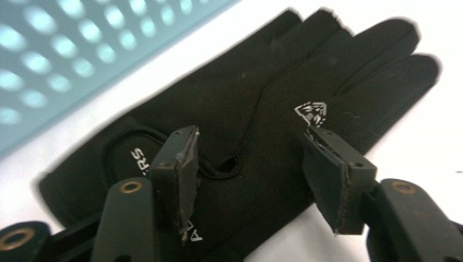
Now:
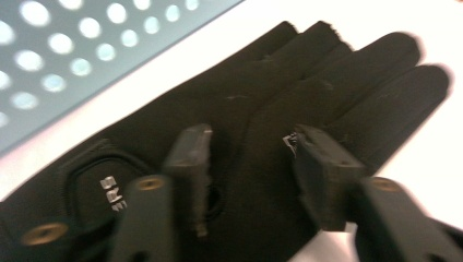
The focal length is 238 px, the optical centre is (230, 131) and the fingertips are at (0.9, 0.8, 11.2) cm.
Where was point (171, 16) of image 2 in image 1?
[167, 17]
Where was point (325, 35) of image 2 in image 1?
[327, 21]
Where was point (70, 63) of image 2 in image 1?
[73, 65]
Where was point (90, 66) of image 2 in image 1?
[92, 66]
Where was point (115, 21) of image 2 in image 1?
[114, 26]
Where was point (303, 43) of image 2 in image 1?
[306, 27]
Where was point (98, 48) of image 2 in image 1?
[99, 51]
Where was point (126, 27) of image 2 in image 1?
[124, 30]
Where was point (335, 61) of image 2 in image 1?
[338, 43]
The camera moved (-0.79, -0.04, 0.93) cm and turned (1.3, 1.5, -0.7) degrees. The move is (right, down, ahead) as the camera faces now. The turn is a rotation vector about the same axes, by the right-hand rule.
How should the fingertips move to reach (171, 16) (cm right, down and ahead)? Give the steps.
Same point in image 1: (167, 17)
Lens distortion: small
Without the rotation = (167, 17) rotated by (-1.3, -1.5, 0.7) degrees = (162, 22)
Shift in x = 162 − 171 = -9 px, too small to triangulate
Depth ≈ 14.2 cm
Right of the camera = (x − centre x) × depth ÷ focal length = (171 − 230) × 14.2 ÷ 238 = -3.5 cm
Down from the camera = (y − centre y) × depth ÷ focal length = (16 − 131) × 14.2 ÷ 238 = -6.9 cm
From the fingertips = (right, down, depth) − fingertips = (-3.5, -6.9, 14.2) − (0.9, 0.8, 11.2) = (-4.4, -7.7, 3.0) cm
Between the fingers? no
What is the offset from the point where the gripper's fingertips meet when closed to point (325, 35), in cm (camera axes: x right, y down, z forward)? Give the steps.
Same point in image 1: (327, 21)
Lens distortion: small
Without the rotation = (327, 21) rotated by (-1.3, -1.5, 0.7) degrees = (320, 30)
Shift in x = 320 − 325 = -5 px, too small to triangulate
Depth ≈ 13.4 cm
Right of the camera = (x − centre x) × depth ÷ focal length = (325 − 230) × 13.4 ÷ 238 = 5.3 cm
Down from the camera = (y − centre y) × depth ÷ focal length = (35 − 131) × 13.4 ÷ 238 = -5.4 cm
From the fingertips = (right, down, depth) − fingertips = (5.3, -5.4, 13.4) − (0.9, 0.8, 11.2) = (4.4, -6.2, 2.2) cm
Between the fingers? no
